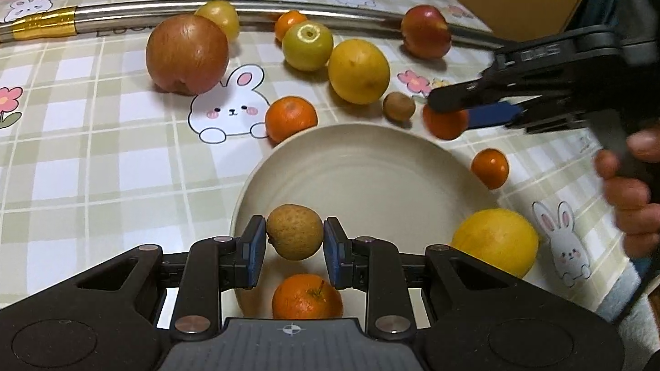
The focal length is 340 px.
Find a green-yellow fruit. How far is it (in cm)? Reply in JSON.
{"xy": [307, 45], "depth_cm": 29.1}
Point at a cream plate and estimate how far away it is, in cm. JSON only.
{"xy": [367, 181], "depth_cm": 23.4}
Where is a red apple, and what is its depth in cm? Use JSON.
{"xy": [425, 31], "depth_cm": 35.3}
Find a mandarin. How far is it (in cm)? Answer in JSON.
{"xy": [307, 297], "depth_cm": 14.6}
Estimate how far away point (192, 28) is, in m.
0.232
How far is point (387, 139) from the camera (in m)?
0.246
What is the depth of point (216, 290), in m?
0.075
